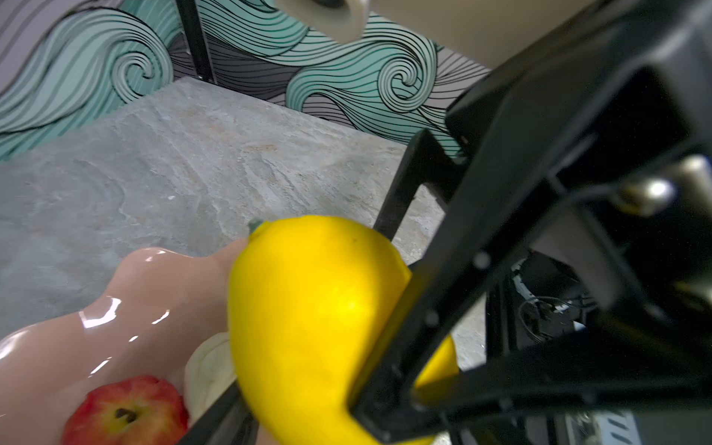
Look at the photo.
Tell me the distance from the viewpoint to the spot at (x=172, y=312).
Close to 23.8 cm.
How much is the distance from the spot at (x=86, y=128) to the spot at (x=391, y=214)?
That's roughly 60.0 cm.
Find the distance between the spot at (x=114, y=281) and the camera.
21.3 cm from the camera.
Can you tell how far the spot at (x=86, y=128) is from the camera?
Roughly 43.4 cm from the viewpoint.
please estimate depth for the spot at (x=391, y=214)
12.5 cm.
